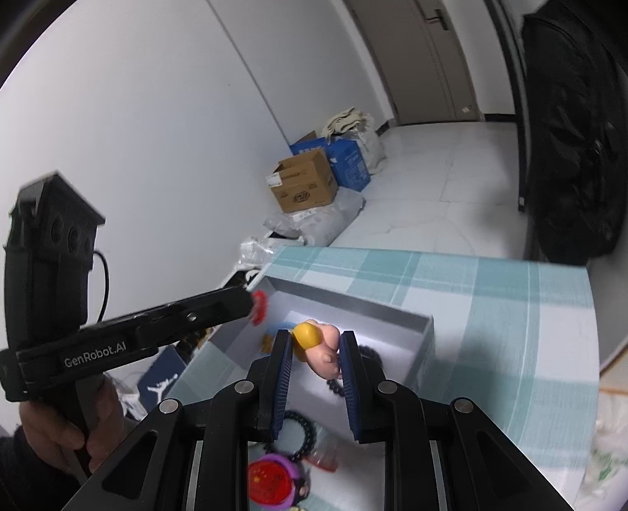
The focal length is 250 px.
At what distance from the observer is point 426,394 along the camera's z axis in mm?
165

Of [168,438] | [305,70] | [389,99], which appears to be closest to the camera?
[168,438]

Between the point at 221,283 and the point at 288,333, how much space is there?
1083 mm

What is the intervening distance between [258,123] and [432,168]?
100.1 cm

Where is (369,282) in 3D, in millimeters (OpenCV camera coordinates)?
(65, 31, 290)

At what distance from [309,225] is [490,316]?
0.94 meters

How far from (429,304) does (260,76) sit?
139.7cm

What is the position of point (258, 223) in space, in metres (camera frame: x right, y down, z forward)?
(-0.275, -0.161, 1.231)

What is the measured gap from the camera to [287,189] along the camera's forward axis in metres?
1.15

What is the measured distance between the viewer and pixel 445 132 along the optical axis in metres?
1.68

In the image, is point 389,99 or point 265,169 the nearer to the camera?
point 265,169

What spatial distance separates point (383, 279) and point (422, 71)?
2.33 metres

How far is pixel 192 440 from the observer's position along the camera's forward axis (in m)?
0.06

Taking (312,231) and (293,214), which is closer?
(312,231)

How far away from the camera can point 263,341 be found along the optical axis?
0.28m

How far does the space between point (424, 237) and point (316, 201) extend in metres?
0.51

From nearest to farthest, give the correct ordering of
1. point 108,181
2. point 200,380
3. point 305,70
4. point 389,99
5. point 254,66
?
point 200,380 → point 108,181 → point 254,66 → point 305,70 → point 389,99

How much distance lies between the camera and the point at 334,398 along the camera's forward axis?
0.636 ft

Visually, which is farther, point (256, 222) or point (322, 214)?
point (256, 222)

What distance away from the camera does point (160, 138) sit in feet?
2.62

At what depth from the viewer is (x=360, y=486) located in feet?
0.41

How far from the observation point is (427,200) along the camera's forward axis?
1.10 m

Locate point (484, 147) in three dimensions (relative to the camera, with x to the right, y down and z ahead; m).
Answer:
(1.108, -0.731, 1.278)
